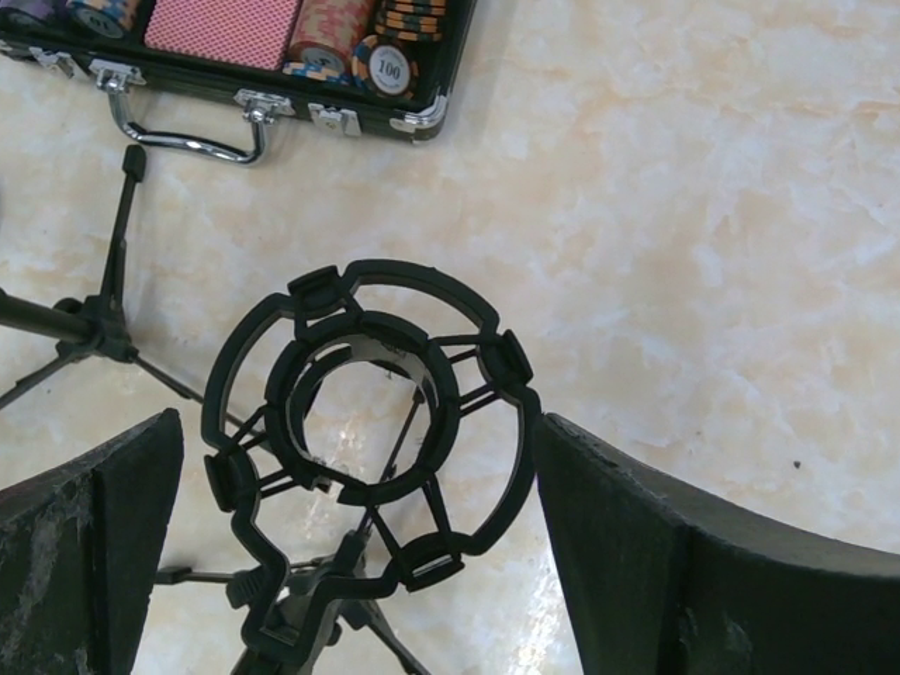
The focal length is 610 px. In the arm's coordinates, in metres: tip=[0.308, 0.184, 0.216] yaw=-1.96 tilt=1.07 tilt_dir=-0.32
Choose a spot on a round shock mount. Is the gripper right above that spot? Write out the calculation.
Round shock mount: pixel (345, 333)
Going straight down, the gripper lands at: (403, 446)
Error right in the image ≈ -0.007 m
Error up in the image ≈ 0.027 m
Image right, in the arm's axes = (cos(yaw), sin(yaw)) = (cos(-1.96), sin(-1.96)) = (-0.379, -0.925)
Image up, in the arm's axes = (-sin(yaw), cos(yaw)) = (0.925, -0.379)
Move = error right · image right + error up · image up = -0.007 · (-0.379, -0.925) + 0.027 · (0.925, -0.379) = (0.028, -0.004) m
Target = tip + move = (0.308, 0.184) + (0.028, -0.004) = (0.336, 0.180) m
Distance to move = √(0.028² + (-0.004)²) = 0.028 m
Lined up (within 0.02 m)? 0.028 ≥ 0.02, so no
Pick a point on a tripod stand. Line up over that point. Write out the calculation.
Tripod stand: pixel (89, 326)
Going straight down, the gripper lands at: (403, 446)
Error right in the image ≈ -0.165 m
Error up in the image ≈ 0.061 m
Image right, in the arm's axes = (cos(yaw), sin(yaw)) = (cos(-1.96), sin(-1.96)) = (-0.379, -0.925)
Image up, in the arm's axes = (-sin(yaw), cos(yaw)) = (0.925, -0.379)
Move = error right · image right + error up · image up = -0.165 · (-0.379, -0.925) + 0.061 · (0.925, -0.379) = (0.119, 0.130) m
Target = tip + move = (0.308, 0.184) + (0.119, 0.130) = (0.427, 0.314) m
Distance to move = √(0.119² + 0.130²) = 0.176 m
Already lined up (within 0.02 m)? 0.176 ≥ 0.02, so no
